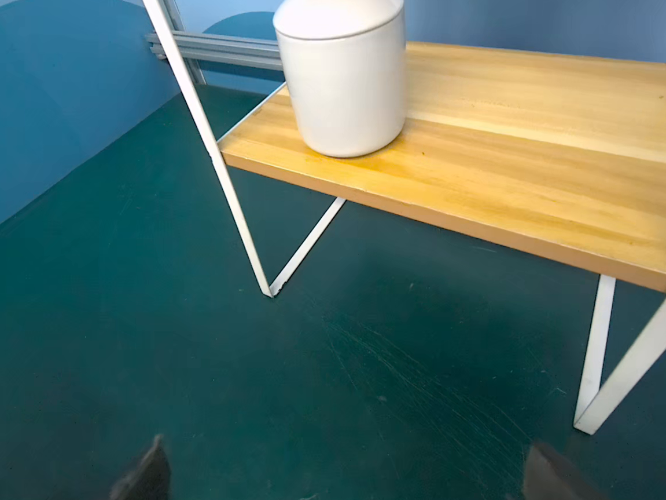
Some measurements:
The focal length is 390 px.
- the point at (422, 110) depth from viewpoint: 30 cm
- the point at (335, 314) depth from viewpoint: 39 cm
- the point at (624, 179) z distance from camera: 22 cm
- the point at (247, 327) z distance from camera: 39 cm
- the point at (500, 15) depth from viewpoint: 46 cm
